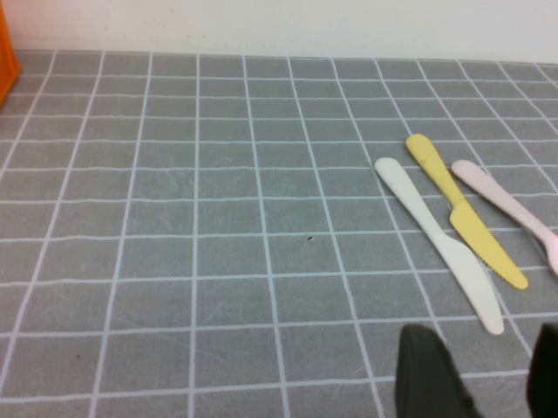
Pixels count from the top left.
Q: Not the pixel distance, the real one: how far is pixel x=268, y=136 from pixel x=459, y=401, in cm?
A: 38.3
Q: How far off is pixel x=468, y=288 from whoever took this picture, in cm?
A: 33.8
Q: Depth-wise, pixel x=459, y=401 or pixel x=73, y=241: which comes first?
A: pixel x=459, y=401
